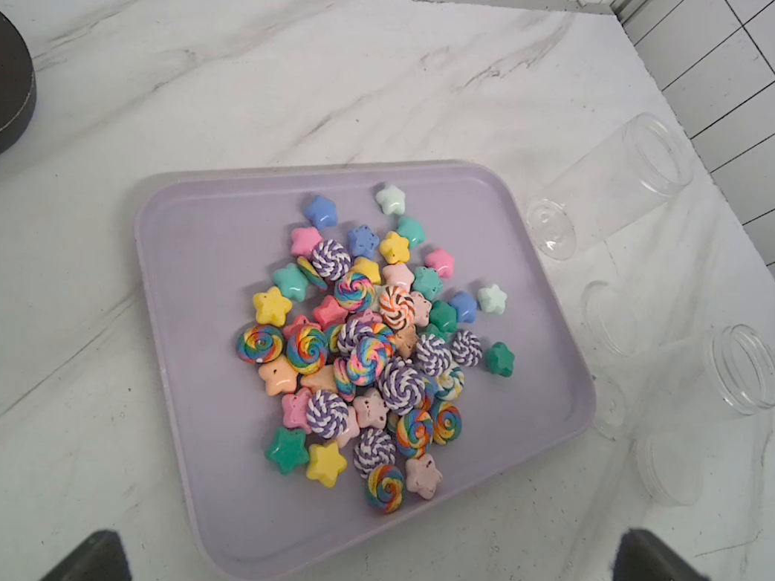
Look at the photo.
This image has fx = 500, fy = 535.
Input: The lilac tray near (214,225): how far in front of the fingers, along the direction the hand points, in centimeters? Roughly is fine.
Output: 23 cm
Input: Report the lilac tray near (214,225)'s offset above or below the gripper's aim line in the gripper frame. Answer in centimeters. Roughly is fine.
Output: 3 cm down
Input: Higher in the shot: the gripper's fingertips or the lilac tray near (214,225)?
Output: The lilac tray near (214,225)
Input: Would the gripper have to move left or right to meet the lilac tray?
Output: Left
